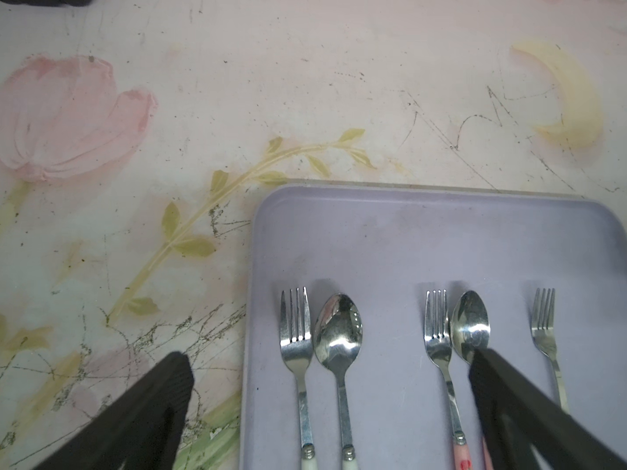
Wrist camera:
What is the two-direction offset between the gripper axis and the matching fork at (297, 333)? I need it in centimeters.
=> It's 2.6 cm to the left and 9.3 cm down in the gripper's frame.
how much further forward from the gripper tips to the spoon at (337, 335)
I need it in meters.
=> I'd say 0.085 m.
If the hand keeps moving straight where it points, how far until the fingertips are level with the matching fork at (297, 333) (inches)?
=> Close to 3.6 in.
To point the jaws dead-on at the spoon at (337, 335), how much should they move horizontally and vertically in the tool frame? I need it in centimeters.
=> The alignment correction needed for the spoon at (337, 335) in the gripper's own frame is 0.4 cm to the right and 8.8 cm down.
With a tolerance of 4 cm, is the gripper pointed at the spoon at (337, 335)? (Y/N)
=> N
